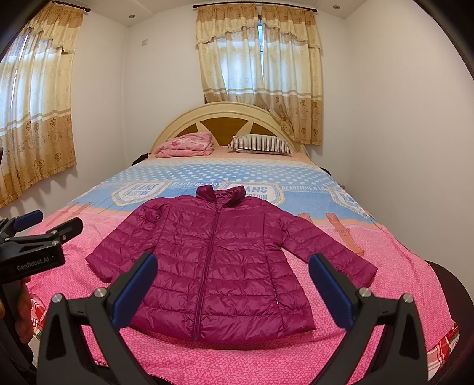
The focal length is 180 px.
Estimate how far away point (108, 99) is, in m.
1.652
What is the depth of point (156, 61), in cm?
168.3
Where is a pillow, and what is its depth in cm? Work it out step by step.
Position in the image: (261, 144)
Endpoints: (230, 142), (288, 146)
Span in pixels = √((288 − 230)² + (146 − 142)²) = 58 px
Physical span ≈ 56.9 cm
Distance = focal length × physical span / span in pixels = 180 × 56.9 / 58 = 176.6 cm
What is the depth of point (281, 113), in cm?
184.2
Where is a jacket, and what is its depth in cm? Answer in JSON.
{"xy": [219, 260], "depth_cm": 43.2}
